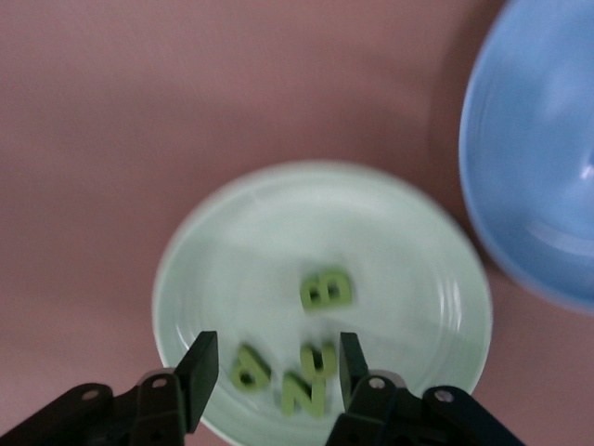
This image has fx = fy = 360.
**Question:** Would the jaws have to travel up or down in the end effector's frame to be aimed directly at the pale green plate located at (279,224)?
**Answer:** up

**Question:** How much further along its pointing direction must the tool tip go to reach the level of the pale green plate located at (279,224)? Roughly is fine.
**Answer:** 0.06 m

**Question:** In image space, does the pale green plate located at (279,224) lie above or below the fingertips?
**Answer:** above

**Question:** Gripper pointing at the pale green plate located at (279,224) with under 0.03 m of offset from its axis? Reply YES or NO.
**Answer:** NO

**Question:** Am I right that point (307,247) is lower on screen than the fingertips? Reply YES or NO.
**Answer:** NO

